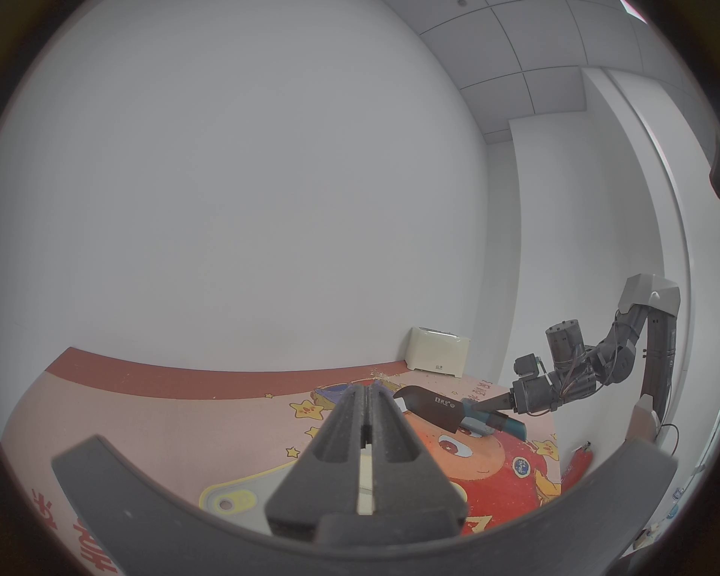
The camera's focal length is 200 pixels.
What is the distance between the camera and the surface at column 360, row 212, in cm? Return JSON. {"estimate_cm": 56.8}
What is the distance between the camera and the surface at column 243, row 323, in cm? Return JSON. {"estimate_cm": 38.8}
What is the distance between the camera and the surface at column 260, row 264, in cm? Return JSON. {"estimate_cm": 40.2}
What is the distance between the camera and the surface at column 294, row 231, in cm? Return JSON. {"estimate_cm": 44.7}
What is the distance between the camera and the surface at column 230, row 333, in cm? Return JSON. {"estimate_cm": 37.0}
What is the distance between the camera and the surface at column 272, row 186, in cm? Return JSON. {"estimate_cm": 39.6}
